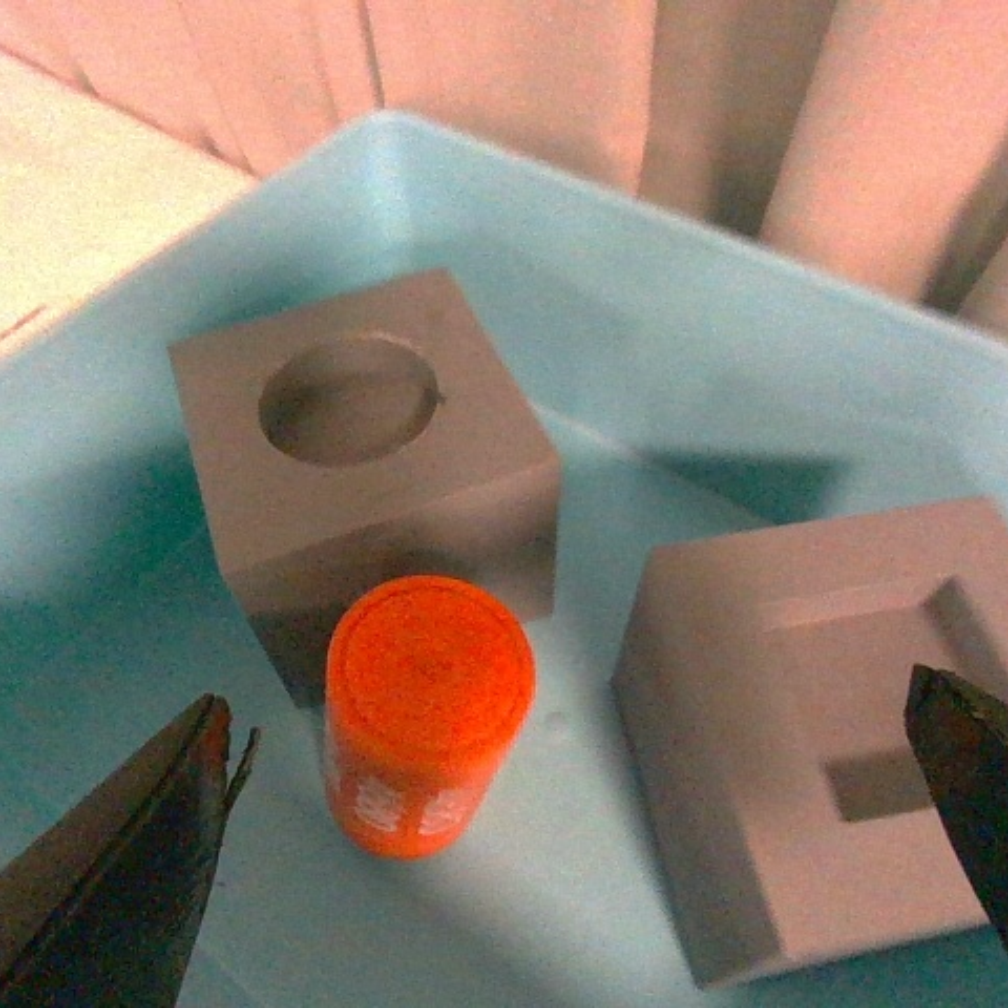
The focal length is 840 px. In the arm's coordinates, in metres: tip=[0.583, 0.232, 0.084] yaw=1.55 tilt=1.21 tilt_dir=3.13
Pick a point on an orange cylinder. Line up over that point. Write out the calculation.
Orange cylinder: pixel (429, 712)
Where the gripper would land: (510, 969)
Offset right in the image: about -0.018 m
Offset up in the image: about 0.030 m
Image right, in the arm's axes = (cos(yaw), sin(yaw)) = (cos(1.55), sin(1.55)) = (0.021, 1.000)
Image up, in the arm's axes = (-sin(yaw), cos(yaw)) = (-1.000, 0.021)
Move = offset right * image right + offset up * image up = -0.018 * (0.021, 1.000) + 0.030 * (-1.000, 0.021) = (-0.030, -0.017) m
Target = tip + move = (0.583, 0.232) + (-0.030, -0.017) = (0.553, 0.215) m
Distance to move = sqrt((-0.030)^2 + (-0.017)^2) = 0.034 m
Lined up before moving (within 0.02 m)? 0.034 >= 0.02, so no
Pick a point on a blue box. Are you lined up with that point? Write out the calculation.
Blue box: pixel (679, 276)
Where the gripper would land: (510, 969)
Offset right in the image: about 0.054 m
Offset up in the image: about 0.176 m
Image right, in the arm's axes = (cos(yaw), sin(yaw)) = (cos(1.55), sin(1.55)) = (0.021, 1.000)
Image up, in the arm's axes = (-sin(yaw), cos(yaw)) = (-1.000, 0.021)
Move = offset right * image right + offset up * image up = 0.054 * (0.021, 1.000) + 0.176 * (-1.000, 0.021) = (-0.175, 0.058) m
Target = tip + move = (0.583, 0.232) + (-0.175, 0.058) = (0.408, 0.290) m
Distance to move = sqrt((-0.175)^2 + 0.058^2) = 0.184 m
Lined up (within 0.02 m)? 0.184 >= 0.02, so no
